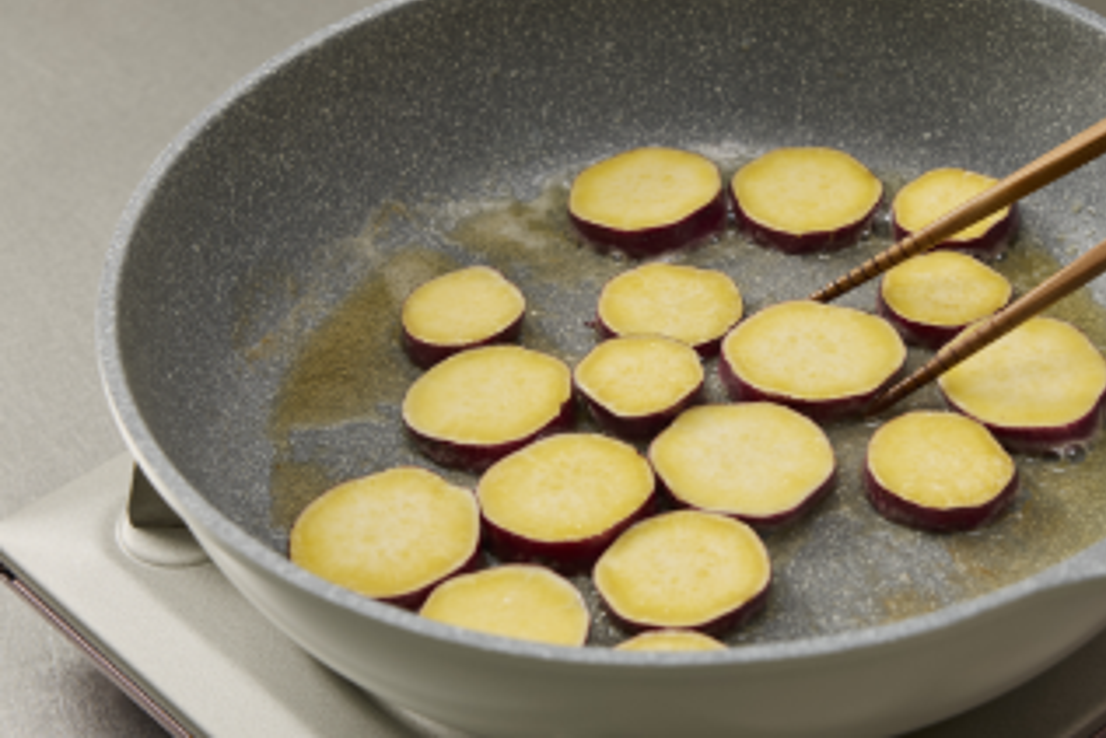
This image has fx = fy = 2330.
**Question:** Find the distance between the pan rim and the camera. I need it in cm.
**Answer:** 46.0

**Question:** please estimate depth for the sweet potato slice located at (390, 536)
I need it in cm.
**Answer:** 55.5

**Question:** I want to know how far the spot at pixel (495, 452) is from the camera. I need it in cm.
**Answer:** 58.5

